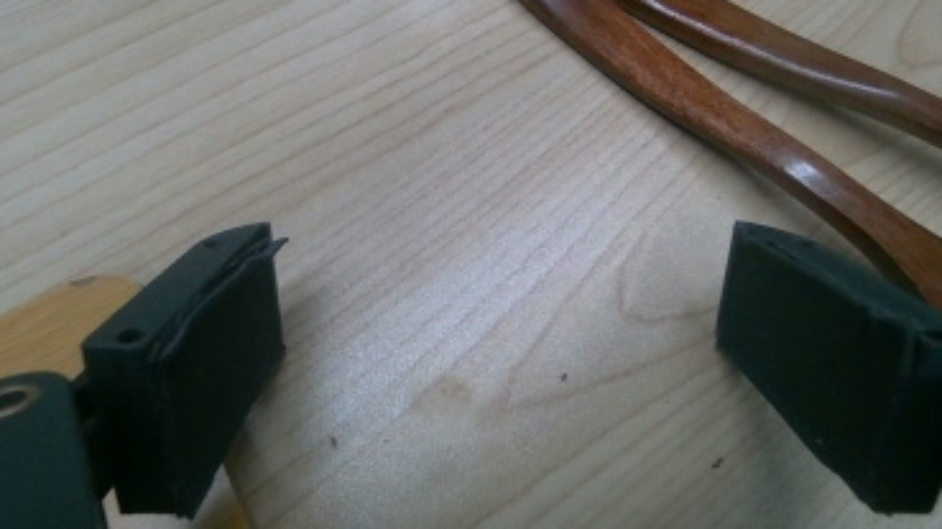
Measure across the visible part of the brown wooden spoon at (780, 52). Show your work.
True size ≈ 1.2 cm
Endpoints: (766, 81), (790, 33)
Apparent size = √((790 - 766)² + (81 - 33)²) = 54 px
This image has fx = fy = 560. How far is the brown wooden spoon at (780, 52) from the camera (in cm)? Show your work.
Depth = focal length · true size / apparent size = 560 · 1.2 / 54 = 12.4 cm
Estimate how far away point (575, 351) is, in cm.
10.1
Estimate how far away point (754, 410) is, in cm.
9.6
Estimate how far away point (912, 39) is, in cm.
13.7
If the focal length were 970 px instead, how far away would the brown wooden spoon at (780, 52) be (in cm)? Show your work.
Depth = focal length · true size / apparent size = 970 · 1.2 / 54 = 21.6 cm
